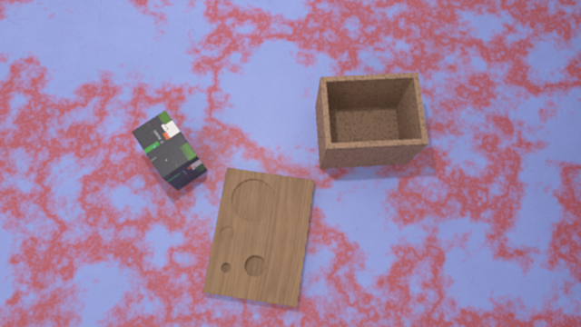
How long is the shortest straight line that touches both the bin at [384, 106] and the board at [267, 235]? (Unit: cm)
1.8
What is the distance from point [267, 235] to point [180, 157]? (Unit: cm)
12.6
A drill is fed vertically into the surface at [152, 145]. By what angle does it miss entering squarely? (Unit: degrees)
0
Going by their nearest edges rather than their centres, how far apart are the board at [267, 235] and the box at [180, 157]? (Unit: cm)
2.4
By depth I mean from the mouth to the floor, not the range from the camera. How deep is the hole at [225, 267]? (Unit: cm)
0.5
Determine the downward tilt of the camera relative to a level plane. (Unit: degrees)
75
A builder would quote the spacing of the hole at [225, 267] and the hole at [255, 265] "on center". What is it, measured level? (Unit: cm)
3.1
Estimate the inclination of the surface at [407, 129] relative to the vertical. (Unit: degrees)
0
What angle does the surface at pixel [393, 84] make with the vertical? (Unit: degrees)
0
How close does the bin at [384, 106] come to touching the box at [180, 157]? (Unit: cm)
13.1
